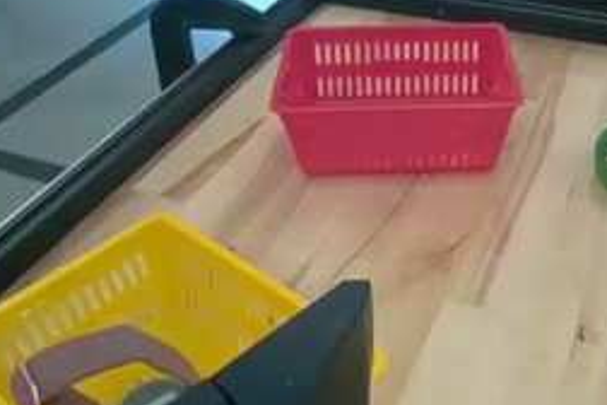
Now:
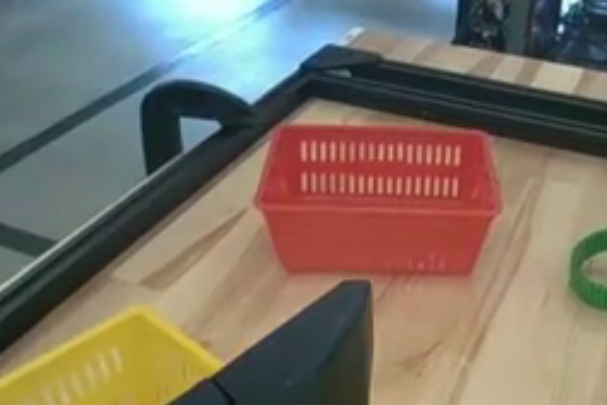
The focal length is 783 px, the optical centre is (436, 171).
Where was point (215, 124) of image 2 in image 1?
[226, 33]
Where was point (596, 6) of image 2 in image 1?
out of view
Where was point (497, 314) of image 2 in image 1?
[522, 207]
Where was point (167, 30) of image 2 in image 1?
out of view
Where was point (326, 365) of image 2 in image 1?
on the gripper
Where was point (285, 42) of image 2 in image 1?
out of view
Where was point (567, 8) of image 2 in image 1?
out of view
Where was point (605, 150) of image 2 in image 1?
out of view
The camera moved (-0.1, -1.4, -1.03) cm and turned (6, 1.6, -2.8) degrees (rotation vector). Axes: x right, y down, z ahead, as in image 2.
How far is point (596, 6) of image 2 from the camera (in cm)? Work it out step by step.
In image 1: out of view, so can't triangulate
Depth ≈ 309.3 cm
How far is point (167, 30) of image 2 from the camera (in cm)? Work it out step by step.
In image 1: out of view, so can't triangulate
Depth ≈ 320.6 cm
